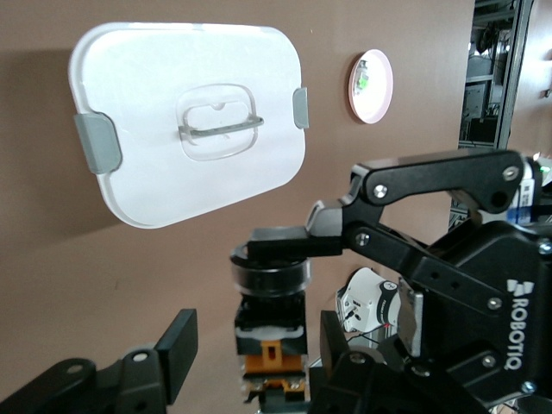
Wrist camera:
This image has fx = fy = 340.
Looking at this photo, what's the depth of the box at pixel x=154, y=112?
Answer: 0.393 metres
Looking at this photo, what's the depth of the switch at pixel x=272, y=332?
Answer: 0.124 metres
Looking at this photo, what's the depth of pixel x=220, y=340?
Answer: 0.743 metres
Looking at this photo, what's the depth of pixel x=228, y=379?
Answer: 0.790 metres
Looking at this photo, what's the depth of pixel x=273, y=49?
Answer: 0.483 metres
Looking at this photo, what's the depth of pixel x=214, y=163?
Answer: 0.461 metres
